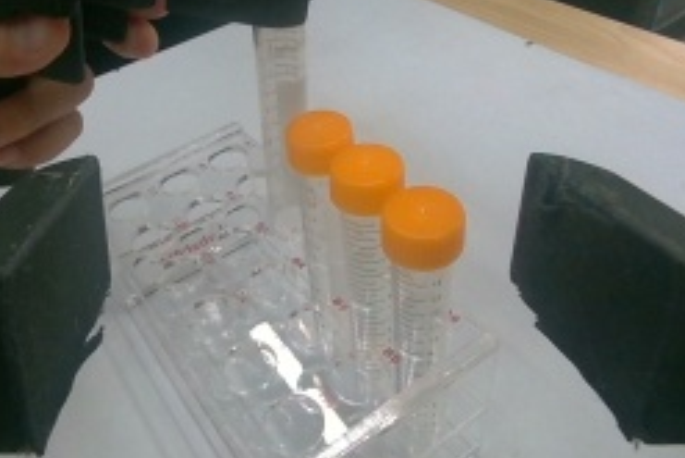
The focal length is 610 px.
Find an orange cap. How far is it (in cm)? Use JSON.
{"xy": [422, 234], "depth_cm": 14.6}
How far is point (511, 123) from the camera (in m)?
0.370
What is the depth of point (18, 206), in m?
0.086
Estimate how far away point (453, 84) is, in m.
0.410
